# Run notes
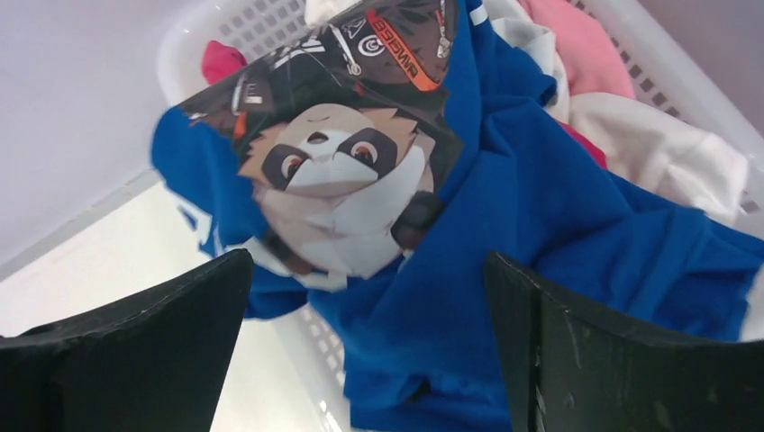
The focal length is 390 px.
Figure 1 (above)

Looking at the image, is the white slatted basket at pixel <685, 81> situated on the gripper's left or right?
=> right
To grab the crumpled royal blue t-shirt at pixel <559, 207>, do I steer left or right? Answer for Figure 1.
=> right
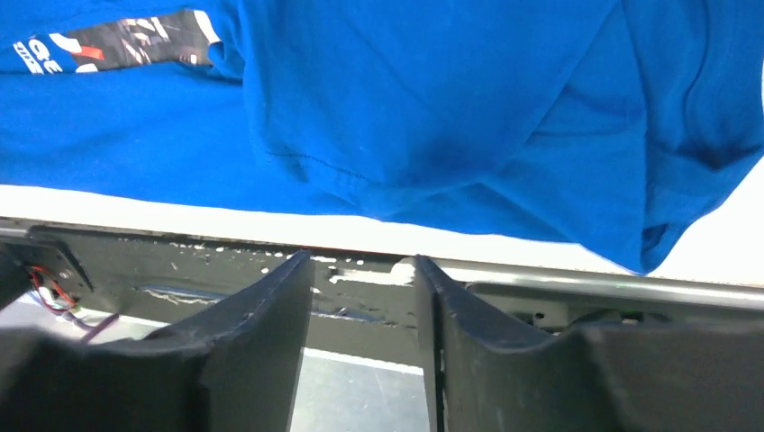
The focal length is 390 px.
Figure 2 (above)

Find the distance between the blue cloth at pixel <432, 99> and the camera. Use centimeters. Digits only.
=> 19.0
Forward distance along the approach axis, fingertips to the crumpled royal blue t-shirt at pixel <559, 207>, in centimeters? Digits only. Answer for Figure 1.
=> 3.7
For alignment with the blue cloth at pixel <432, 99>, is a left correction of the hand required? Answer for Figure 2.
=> no
